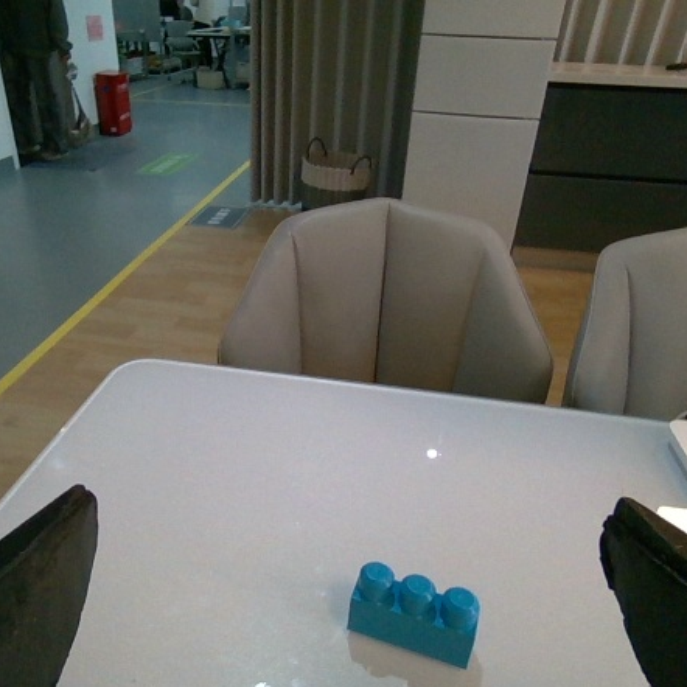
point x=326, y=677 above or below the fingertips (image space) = below
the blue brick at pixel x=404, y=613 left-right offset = right by 75 mm
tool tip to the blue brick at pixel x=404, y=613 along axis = 229 mm
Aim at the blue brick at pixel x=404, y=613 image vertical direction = down
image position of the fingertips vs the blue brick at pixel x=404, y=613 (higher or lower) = higher
